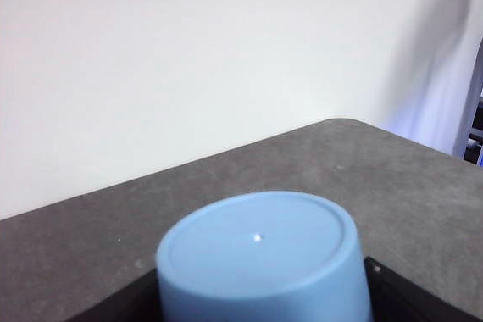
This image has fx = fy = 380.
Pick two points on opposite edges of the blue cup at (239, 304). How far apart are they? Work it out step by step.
Real size ≈ 5.4 cm
Edge pixels: (163, 314), (367, 288)
Apparent size = √((367 - 163)² + (314 - 288)²) = 206 px
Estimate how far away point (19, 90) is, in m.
0.467
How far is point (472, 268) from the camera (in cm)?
44.3
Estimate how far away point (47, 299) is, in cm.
40.9
